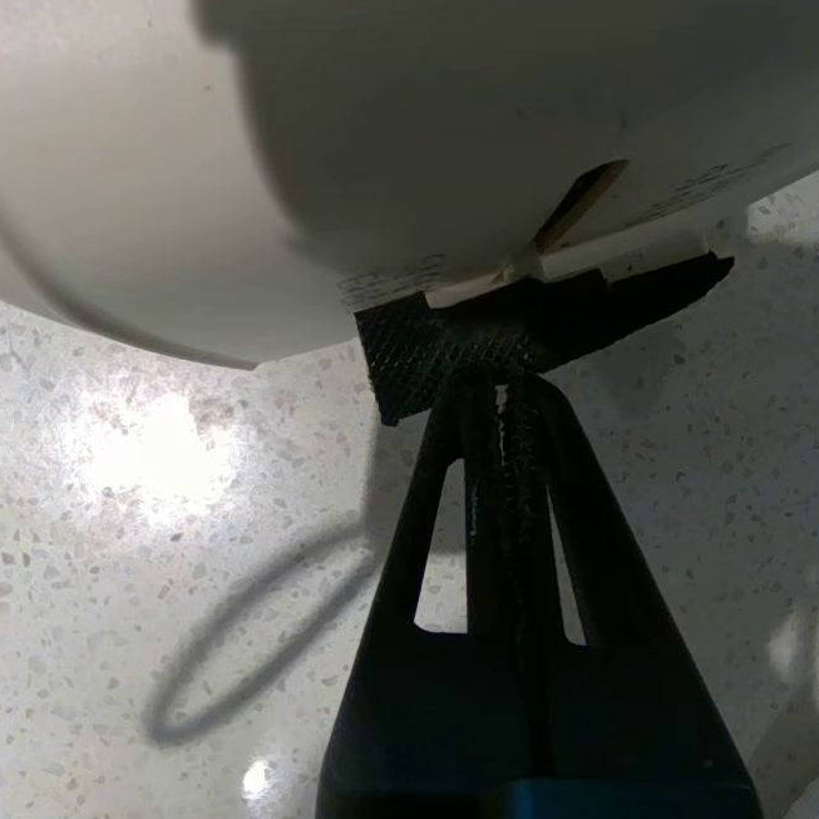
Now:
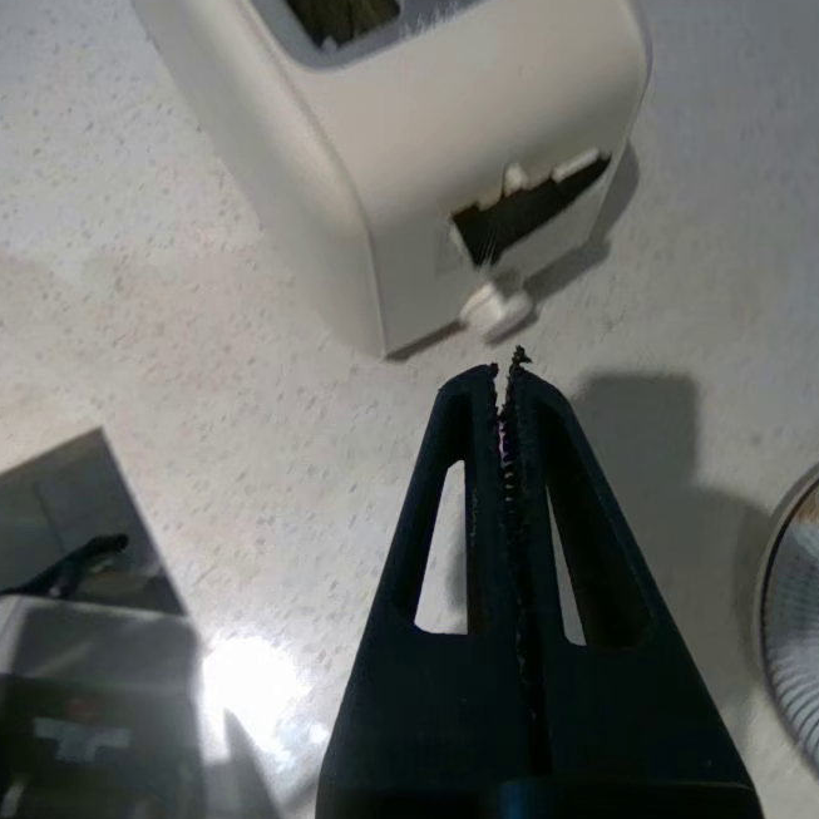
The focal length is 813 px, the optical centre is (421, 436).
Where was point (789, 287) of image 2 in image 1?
out of view
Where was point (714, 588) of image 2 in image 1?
hidden
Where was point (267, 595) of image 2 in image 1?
[2, 675]
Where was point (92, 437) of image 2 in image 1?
out of view
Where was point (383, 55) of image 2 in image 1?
out of view
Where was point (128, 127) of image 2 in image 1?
out of view
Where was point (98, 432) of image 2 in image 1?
out of view
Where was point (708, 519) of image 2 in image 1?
[728, 703]
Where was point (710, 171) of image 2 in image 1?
out of view
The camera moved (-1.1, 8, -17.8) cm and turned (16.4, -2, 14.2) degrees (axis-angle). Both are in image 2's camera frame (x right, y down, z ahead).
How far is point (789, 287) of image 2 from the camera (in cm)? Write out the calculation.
Match in image 1: out of view, so can't triangulate
Depth ≈ 41.3 cm
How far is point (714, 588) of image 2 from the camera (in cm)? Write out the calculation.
Match in image 1: hidden, so can't triangulate
Depth ≈ 38.5 cm
